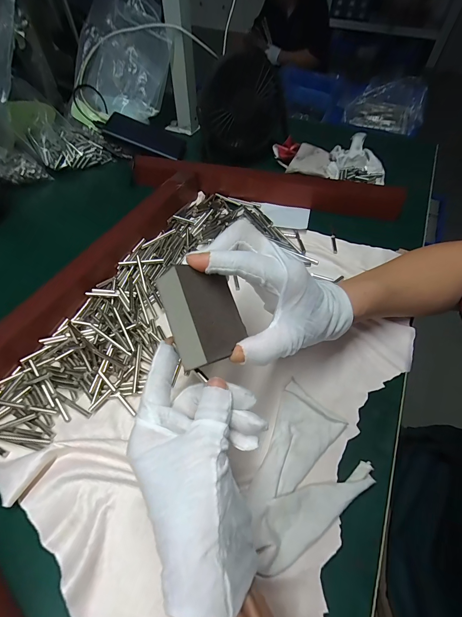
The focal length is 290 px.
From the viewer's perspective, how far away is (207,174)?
0.436 m

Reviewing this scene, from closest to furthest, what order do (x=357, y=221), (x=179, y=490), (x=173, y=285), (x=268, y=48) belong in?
(x=179, y=490) → (x=173, y=285) → (x=357, y=221) → (x=268, y=48)

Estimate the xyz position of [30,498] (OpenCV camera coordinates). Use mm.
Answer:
(-159, 151, 233)

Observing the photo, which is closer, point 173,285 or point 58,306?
point 173,285

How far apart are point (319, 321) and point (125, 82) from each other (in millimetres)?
567

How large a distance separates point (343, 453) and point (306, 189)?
322 millimetres

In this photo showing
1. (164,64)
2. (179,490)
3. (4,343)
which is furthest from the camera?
(164,64)

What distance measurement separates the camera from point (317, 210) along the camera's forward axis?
42.0 centimetres

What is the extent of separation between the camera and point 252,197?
0.439m

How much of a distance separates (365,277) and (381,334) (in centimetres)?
7.4

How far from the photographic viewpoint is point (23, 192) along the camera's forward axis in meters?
0.473

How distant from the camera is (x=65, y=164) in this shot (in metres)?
0.480

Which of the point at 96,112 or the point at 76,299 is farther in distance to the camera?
the point at 96,112

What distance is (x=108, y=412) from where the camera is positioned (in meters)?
0.272

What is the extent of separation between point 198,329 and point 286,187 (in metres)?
0.301

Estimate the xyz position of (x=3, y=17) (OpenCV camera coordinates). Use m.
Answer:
(-0.269, -0.343, 0.347)

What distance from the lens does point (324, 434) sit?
0.251 m

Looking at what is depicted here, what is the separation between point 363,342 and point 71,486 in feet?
0.965

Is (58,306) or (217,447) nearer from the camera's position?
(217,447)

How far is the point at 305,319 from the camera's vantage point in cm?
21.8

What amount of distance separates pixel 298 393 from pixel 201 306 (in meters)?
0.136

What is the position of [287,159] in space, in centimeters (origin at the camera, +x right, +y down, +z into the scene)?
(9.3, -24.5, 48.3)

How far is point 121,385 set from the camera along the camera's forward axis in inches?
11.17
